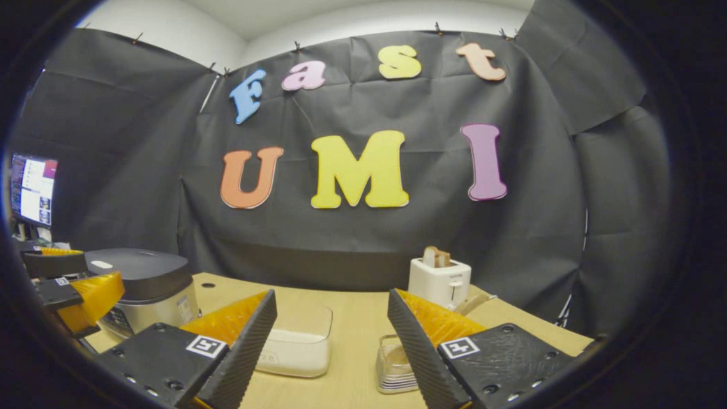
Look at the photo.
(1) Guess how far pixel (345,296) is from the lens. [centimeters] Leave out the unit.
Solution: 74.1
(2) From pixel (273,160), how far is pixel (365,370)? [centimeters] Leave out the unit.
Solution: 90.8
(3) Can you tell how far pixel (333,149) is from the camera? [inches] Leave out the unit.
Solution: 33.5
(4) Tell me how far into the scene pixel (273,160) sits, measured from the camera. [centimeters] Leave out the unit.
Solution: 90.9
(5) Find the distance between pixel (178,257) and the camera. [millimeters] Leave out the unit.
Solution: 337
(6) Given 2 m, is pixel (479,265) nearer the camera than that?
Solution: yes
